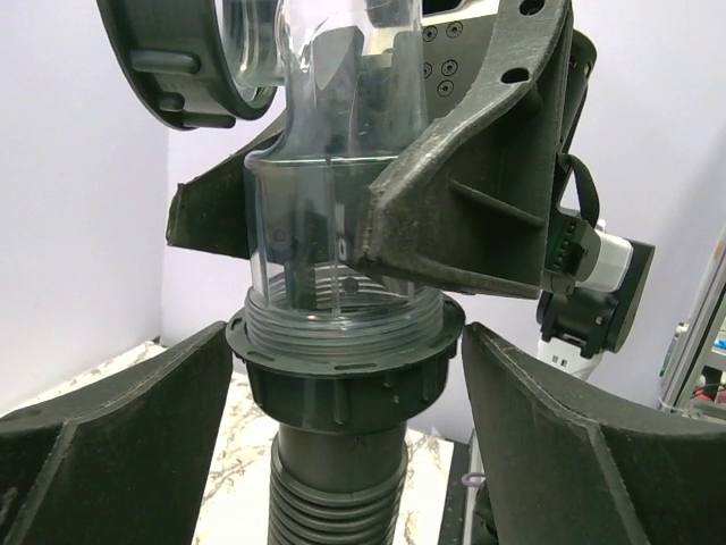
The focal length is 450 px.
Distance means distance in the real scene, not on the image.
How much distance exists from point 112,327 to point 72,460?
96.6 cm

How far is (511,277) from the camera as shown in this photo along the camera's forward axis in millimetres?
136

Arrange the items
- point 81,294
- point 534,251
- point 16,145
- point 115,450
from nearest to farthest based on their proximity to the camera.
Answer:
point 115,450 < point 534,251 < point 16,145 < point 81,294

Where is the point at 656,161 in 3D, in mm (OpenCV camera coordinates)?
(457, -183, 692)

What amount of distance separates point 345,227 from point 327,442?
5.3cm

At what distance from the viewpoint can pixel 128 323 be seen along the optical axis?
94.6cm

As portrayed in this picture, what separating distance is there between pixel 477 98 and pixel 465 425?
863 millimetres

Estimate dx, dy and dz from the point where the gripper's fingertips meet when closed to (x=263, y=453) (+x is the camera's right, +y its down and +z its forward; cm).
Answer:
(-16.3, 27.2, 58.4)

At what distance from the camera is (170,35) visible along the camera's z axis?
91mm

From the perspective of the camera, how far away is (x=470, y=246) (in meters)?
0.115

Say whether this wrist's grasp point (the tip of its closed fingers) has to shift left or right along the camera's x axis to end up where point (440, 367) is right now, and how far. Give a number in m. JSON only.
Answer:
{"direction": "right", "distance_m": 0.026}

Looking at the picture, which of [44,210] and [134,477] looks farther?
[44,210]

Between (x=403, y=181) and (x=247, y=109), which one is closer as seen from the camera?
(x=403, y=181)

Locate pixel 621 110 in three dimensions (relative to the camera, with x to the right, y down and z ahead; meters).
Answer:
(0.399, -0.261, 0.688)

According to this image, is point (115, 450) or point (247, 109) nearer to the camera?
point (115, 450)

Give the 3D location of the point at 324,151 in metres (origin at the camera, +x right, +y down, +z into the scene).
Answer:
(-0.009, -0.028, 0.099)

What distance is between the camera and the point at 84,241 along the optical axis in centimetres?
78.8

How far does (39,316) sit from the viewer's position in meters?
0.741

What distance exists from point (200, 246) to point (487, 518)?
0.588m

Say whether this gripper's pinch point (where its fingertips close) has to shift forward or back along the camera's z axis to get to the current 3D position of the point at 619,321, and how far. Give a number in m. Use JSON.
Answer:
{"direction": "forward", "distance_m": 0.318}

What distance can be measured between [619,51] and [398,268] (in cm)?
77.7

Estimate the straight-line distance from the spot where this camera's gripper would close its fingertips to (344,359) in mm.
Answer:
50

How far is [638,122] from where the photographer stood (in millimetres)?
685

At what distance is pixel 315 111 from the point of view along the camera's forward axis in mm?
100

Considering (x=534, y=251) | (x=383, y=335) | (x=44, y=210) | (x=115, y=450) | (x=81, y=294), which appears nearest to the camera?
(x=115, y=450)

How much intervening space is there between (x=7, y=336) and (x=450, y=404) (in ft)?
2.562

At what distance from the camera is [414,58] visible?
0.342 ft
